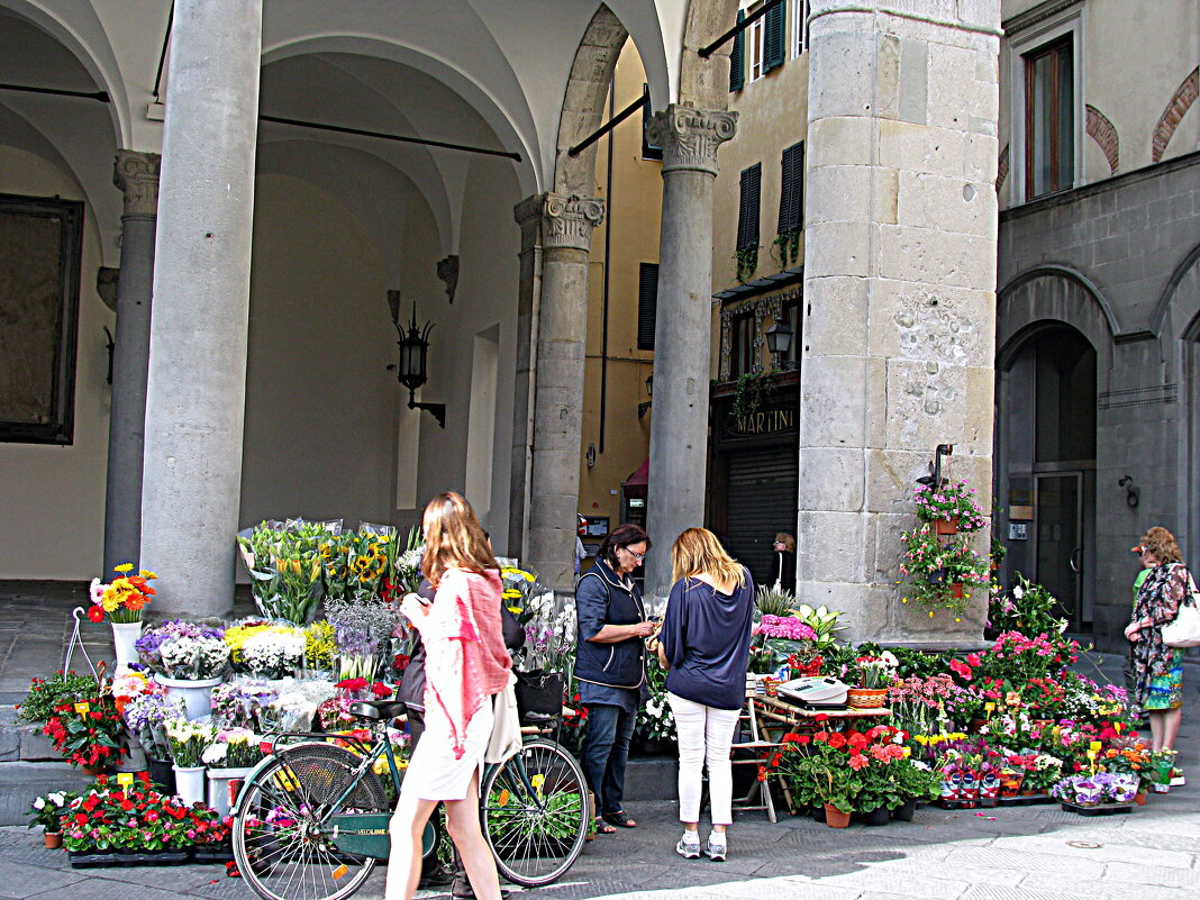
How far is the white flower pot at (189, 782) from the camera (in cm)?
514.5
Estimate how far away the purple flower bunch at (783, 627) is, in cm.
672.7
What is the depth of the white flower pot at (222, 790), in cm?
513.7
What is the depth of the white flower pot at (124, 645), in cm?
575.0
